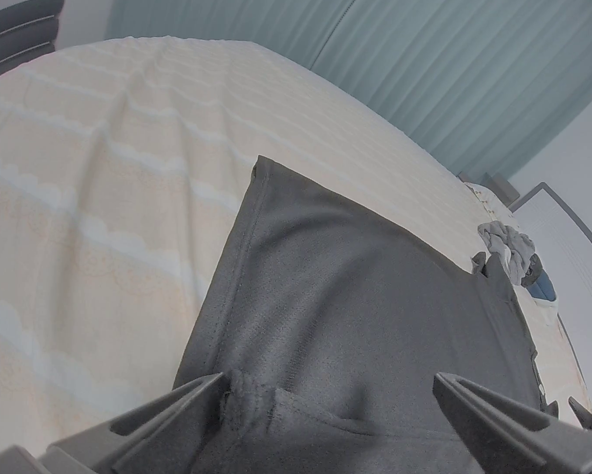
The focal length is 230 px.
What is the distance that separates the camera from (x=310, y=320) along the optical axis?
0.132 m

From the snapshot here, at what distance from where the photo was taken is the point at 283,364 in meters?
0.107

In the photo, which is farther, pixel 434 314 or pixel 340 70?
pixel 340 70

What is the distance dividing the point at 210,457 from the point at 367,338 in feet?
0.387

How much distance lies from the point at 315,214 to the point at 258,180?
0.058m

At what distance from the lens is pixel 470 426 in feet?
0.147

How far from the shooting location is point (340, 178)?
0.298 m

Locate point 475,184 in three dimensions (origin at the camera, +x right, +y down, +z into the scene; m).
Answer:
(1.181, -0.391, 1.232)

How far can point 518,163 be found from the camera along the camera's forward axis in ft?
4.335

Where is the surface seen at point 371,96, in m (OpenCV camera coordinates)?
(0.462, -0.932, 1.320)

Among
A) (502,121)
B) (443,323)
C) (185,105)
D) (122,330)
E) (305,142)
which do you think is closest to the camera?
(122,330)

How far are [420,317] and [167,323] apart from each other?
0.661 ft

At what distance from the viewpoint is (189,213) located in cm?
15.4

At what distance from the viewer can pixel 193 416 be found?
0.062 meters

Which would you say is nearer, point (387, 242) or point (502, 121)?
point (387, 242)

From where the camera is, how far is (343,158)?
354 mm

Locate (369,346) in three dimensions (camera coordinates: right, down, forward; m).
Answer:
(0.050, 0.075, 0.138)

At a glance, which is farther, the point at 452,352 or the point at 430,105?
the point at 430,105

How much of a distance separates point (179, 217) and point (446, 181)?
3.215 feet

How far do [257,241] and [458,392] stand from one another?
0.462 ft

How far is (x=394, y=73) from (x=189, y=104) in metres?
1.476

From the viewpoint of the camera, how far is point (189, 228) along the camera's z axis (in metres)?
0.147

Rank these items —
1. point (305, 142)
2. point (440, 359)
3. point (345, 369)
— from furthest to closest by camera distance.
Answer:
point (305, 142) → point (440, 359) → point (345, 369)
